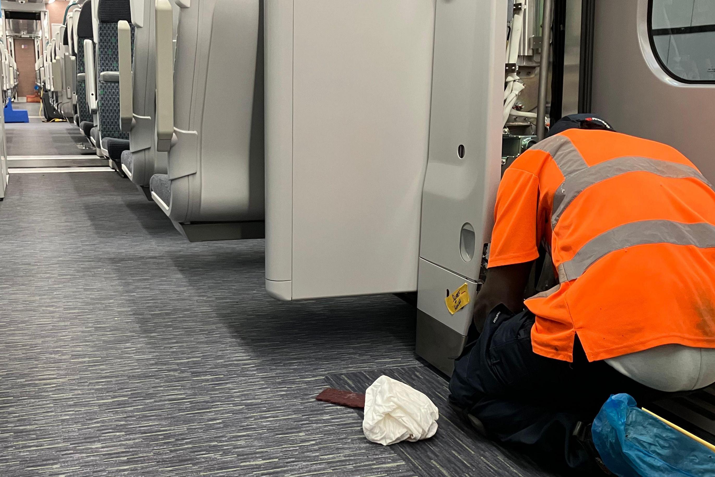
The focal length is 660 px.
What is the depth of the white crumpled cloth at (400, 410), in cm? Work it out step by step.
Endpoints: (363, 410), (438, 410)
True size ≈ 19.1 cm
Size in pixels = 438 − 363 = 75 px
Depth = focal length × true size / size in pixels = 660 × 19.1 / 75 = 168.1 cm
